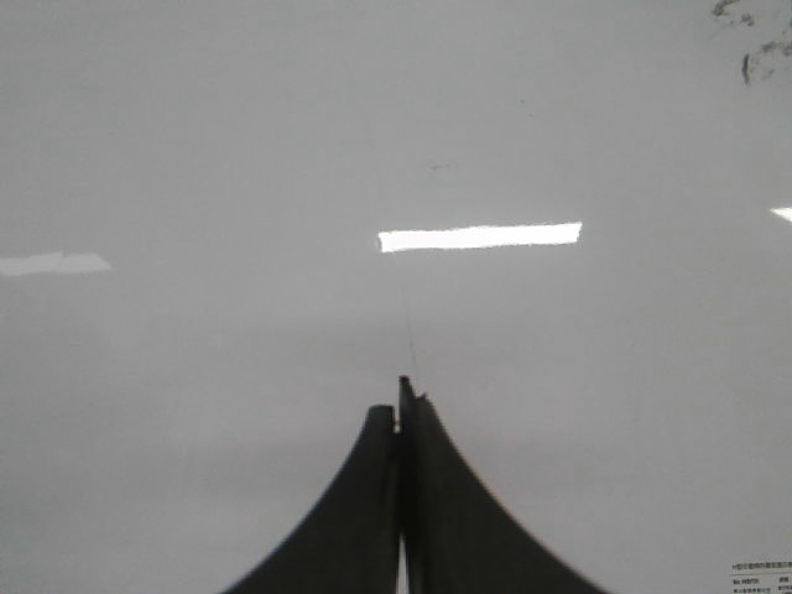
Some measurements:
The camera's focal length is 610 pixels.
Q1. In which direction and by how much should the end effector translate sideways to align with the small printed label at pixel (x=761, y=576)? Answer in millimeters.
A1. Right: 166 mm

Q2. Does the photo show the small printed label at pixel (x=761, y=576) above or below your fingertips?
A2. Below

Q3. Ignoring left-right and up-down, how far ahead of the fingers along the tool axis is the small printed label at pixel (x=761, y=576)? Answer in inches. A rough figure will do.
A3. 5 in

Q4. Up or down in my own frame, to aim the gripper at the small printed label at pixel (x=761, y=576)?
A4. Down

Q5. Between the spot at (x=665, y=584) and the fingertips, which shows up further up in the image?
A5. The fingertips

